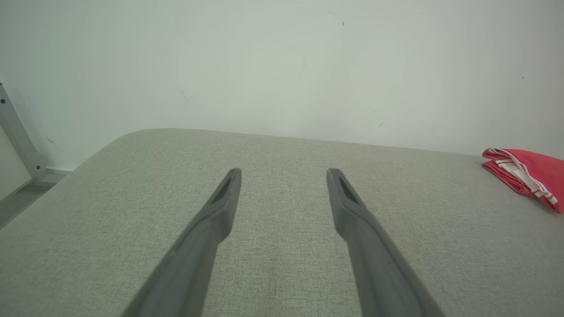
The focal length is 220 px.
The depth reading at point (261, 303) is 18.3 centimetres.
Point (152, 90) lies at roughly 57.4 centimetres from the camera.
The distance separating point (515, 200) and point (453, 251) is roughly 22.7 centimetres.
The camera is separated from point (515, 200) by 34.3 centimetres.
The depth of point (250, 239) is 23.1 centimetres.
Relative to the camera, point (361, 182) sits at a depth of 33.1 centimetres.
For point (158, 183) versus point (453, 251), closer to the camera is point (453, 251).
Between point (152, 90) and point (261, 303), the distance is 59.4 centimetres.
